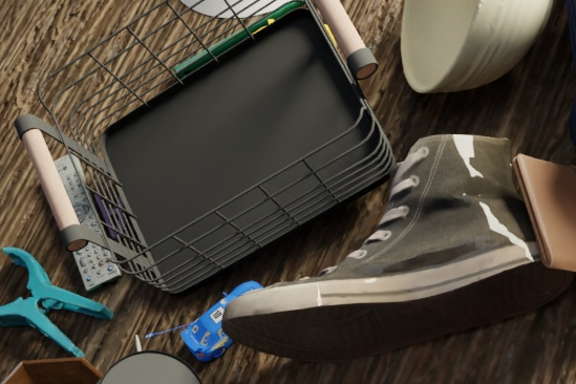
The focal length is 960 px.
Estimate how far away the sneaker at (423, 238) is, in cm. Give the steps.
Opposite edges: (226, 333), (521, 196)
Physical size across the view ~ 22.9 cm
Size in the image = sqrt((521 - 226)**2 + (333 - 196)**2) = 325 px
Distance = focal length * physical size / size in the image = 960 * 22.9 / 325 = 67.6 cm
